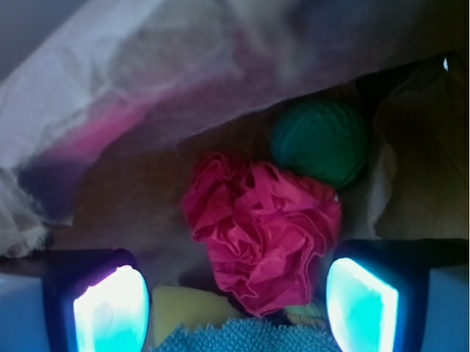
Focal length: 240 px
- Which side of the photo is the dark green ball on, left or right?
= right
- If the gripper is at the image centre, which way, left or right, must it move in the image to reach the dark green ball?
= right
